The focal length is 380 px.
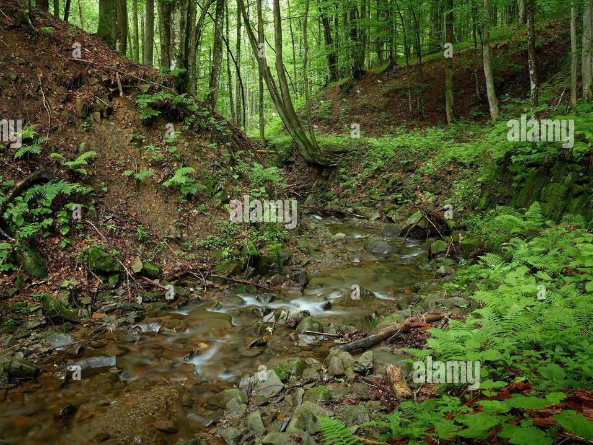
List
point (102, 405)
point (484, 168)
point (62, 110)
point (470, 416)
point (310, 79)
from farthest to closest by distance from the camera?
point (310, 79)
point (484, 168)
point (62, 110)
point (102, 405)
point (470, 416)

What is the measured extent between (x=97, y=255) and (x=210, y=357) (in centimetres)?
356

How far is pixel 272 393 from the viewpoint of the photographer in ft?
16.2

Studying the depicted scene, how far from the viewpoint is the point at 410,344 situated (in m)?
5.63

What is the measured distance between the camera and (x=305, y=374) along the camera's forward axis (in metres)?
5.31

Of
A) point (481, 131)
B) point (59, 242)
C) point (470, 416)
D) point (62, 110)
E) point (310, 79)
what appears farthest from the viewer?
point (310, 79)

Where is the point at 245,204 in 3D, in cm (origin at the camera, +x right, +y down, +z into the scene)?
(-149, -51, 1093)

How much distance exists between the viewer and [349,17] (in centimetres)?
2781

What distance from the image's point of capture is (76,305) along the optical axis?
22.7 ft

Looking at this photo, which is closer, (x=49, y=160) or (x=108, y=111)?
(x=49, y=160)

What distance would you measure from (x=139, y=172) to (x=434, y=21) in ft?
65.1

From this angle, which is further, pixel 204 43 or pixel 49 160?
pixel 204 43

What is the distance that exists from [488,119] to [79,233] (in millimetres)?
17558

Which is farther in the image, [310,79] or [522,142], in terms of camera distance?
[310,79]

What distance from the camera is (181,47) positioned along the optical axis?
11550 mm

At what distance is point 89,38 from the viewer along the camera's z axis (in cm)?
1172

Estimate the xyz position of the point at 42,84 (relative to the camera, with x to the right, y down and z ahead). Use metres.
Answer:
(-6.57, -3.55, 9.47)

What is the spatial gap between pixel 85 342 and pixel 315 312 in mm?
4320

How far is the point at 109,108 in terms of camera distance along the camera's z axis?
1010cm

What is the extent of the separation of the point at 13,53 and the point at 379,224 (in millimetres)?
12538

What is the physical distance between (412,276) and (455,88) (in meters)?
16.3

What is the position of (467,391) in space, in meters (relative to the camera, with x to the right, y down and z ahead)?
(1.62, 1.62, 3.73)

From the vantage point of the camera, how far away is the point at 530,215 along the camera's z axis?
8.69 metres
